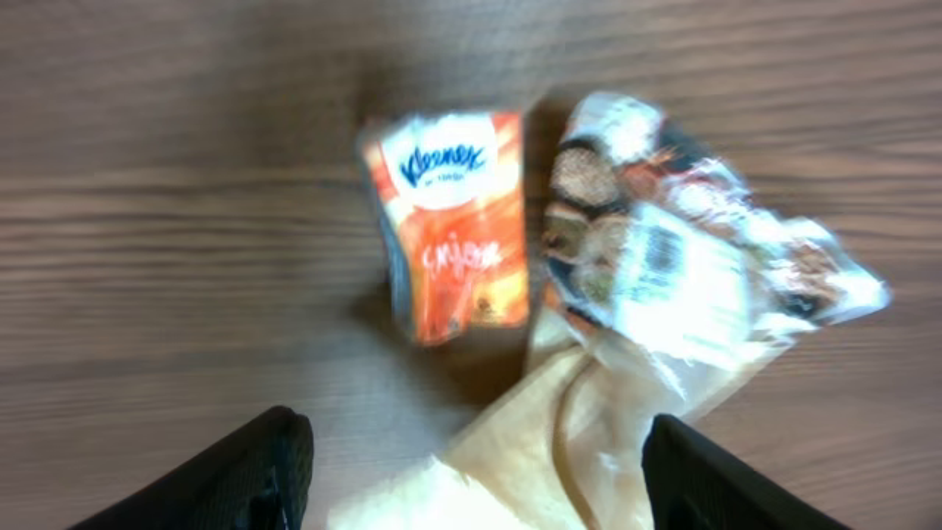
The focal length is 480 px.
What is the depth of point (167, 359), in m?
0.189
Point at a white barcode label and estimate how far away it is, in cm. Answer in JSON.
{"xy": [682, 289], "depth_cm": 14.0}
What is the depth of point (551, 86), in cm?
16.5
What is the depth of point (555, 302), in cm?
16.4
